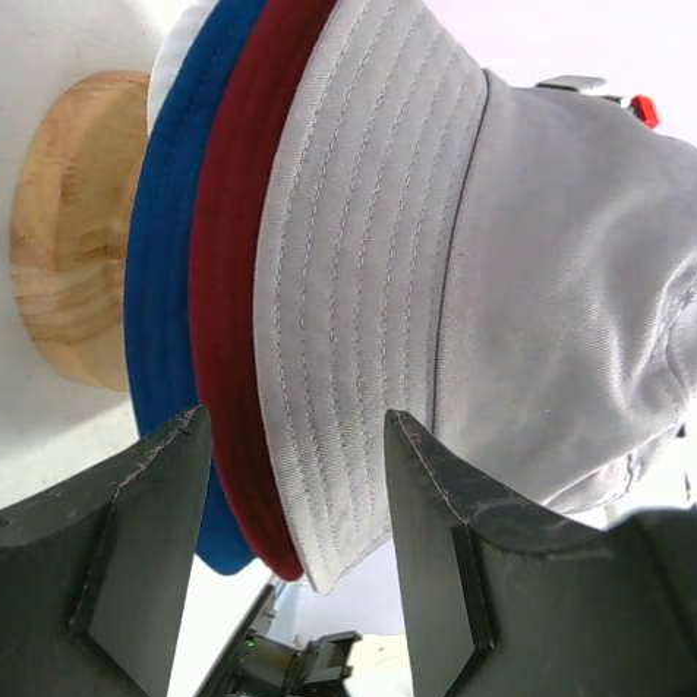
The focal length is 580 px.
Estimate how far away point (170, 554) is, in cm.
11.0
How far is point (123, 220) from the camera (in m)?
0.24
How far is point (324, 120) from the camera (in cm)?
15.3
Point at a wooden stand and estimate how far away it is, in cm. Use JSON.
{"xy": [75, 191], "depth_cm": 21.4}
